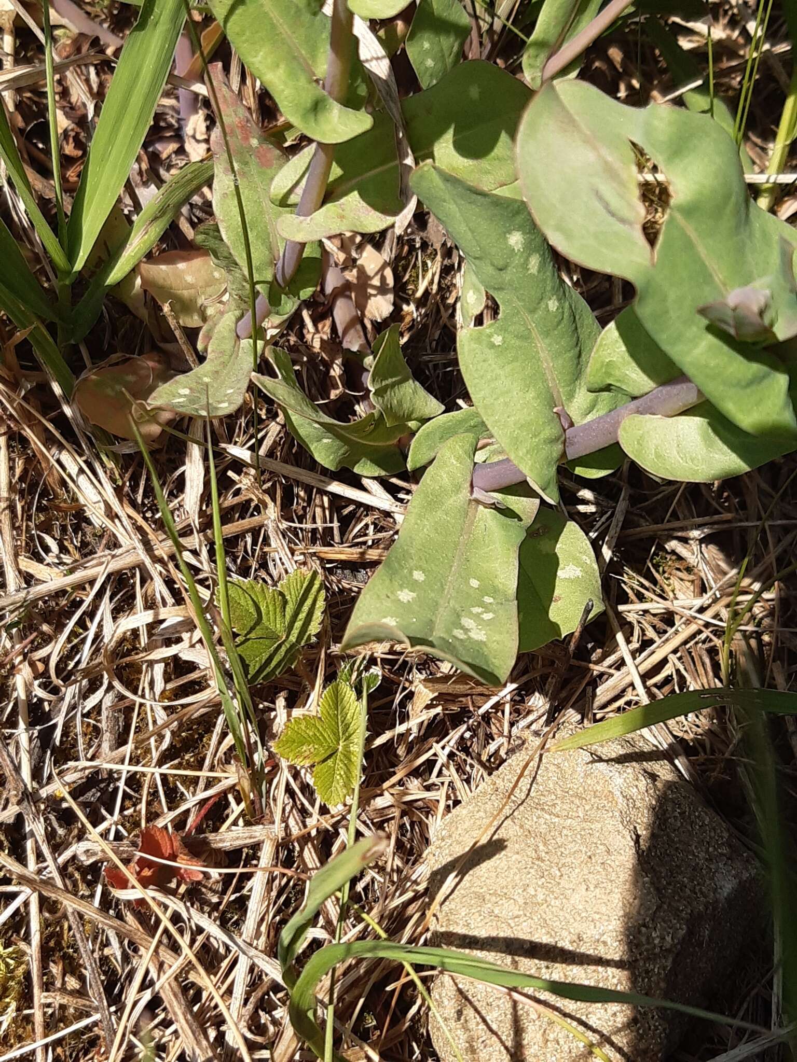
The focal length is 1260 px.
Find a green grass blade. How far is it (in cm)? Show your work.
Position in the image: (140, 240)
Edges: (72, 340), (208, 162)
Size in the image = sqrt((208 - 72)^2 + (340 - 162)^2) = 224 px
True size ≈ 4.6 cm
Distance = focal length * true size / size in the image = 1260 * 4.6 / 224 = 25.9 cm
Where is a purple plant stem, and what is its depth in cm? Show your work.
Position in the image: (596, 431)
Edges: (473, 487), (696, 389)
Size in the image = sqrt((696 - 473)^2 + (487 - 389)^2) = 244 px
True size ≈ 4.4 cm
Distance = focal length * true size / size in the image = 1260 * 4.4 / 244 = 22.7 cm
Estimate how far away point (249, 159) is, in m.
0.249
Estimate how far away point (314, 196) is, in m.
0.228
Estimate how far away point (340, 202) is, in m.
0.231
